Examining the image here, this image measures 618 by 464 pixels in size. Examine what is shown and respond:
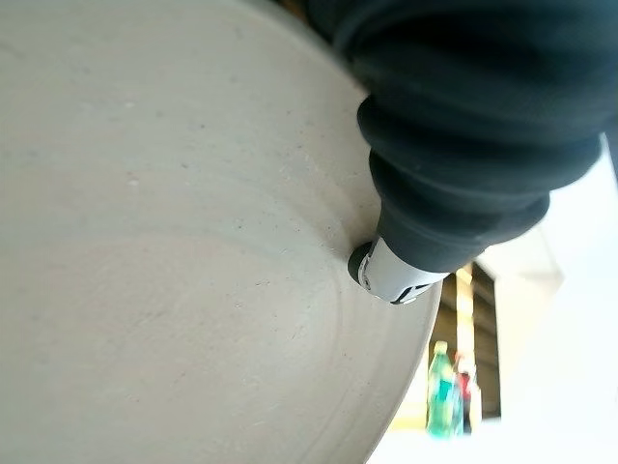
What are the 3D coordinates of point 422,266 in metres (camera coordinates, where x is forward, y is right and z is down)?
(0.092, 0.033, 0.005)

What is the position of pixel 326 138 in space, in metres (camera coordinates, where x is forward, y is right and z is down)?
(0.107, 0.004, -0.039)

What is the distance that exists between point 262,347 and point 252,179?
74 mm

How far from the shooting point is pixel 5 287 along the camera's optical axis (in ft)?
0.330

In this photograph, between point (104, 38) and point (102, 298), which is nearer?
point (104, 38)

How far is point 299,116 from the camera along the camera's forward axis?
103 mm

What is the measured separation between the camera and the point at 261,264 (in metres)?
0.125

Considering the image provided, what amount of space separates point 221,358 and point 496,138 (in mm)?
126

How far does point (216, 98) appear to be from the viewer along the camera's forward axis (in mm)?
98

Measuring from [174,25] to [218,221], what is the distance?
0.063m

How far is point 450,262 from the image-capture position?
0.091 meters

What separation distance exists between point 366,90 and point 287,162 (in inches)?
1.42

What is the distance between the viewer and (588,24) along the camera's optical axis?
51 millimetres

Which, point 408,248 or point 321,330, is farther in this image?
point 321,330

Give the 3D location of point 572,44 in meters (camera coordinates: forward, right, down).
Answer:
(0.053, 0.046, -0.036)

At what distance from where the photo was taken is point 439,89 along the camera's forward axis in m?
0.064

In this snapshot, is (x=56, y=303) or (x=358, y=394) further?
(x=358, y=394)

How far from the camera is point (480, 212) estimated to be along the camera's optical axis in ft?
0.239

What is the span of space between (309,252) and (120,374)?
90mm

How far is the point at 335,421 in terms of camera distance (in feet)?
0.503

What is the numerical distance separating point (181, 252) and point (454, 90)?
0.109m
